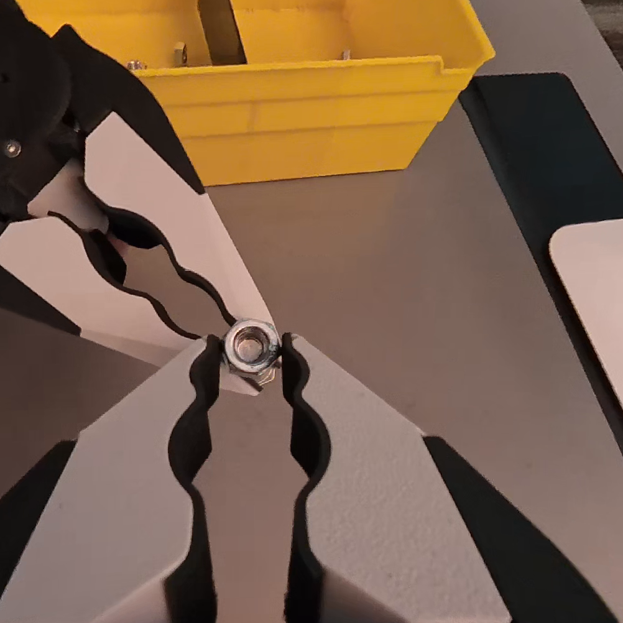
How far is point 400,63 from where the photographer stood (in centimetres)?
32.1

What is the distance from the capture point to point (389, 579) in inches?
2.59

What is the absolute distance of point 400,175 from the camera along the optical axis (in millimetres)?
425

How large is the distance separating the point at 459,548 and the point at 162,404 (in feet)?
0.202

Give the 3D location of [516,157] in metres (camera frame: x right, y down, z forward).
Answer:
(0.166, -0.122, 0.462)

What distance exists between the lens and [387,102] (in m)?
0.350

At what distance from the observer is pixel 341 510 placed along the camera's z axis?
7.7 cm

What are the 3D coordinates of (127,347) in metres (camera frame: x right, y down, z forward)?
(-0.064, 0.013, 0.166)

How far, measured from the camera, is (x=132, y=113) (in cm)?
17.4

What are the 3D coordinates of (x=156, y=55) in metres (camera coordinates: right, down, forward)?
(-0.130, -0.203, 0.431)

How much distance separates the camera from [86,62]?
174 mm

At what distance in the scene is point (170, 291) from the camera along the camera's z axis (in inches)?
13.04

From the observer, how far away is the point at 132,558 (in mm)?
65
